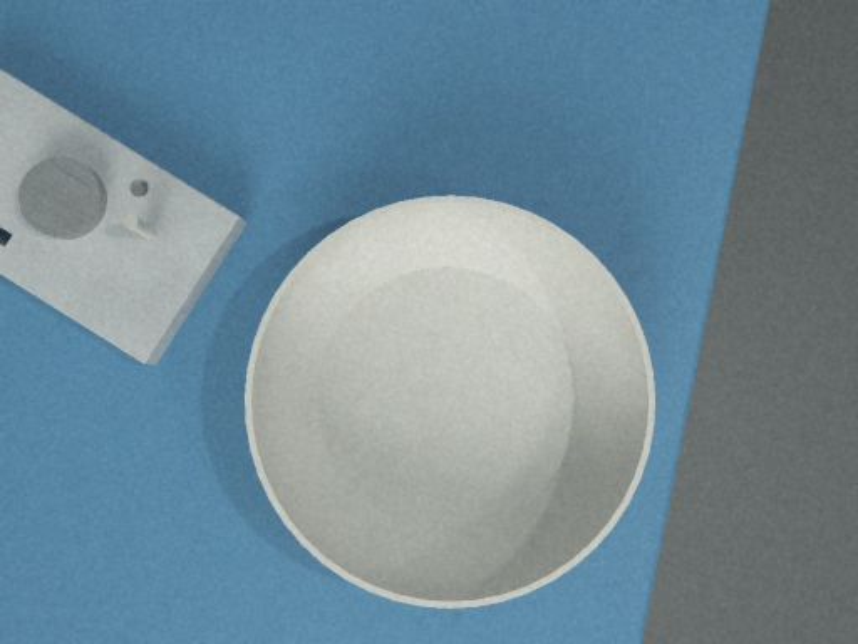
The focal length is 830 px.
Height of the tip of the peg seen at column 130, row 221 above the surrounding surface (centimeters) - 2.0 cm
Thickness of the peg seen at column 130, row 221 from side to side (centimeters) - 0.5 cm
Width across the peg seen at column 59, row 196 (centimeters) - 2.8 cm
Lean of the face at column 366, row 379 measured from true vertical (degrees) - 90 deg
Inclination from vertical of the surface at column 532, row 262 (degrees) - 42 deg
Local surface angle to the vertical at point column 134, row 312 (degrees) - 90 deg
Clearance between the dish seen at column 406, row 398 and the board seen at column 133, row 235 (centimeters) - 3.3 cm
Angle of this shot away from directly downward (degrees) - 4 deg
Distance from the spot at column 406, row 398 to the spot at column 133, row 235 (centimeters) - 11.2 cm
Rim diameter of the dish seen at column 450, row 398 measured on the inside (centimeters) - 12.8 cm
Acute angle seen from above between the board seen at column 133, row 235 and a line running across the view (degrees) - 32 deg
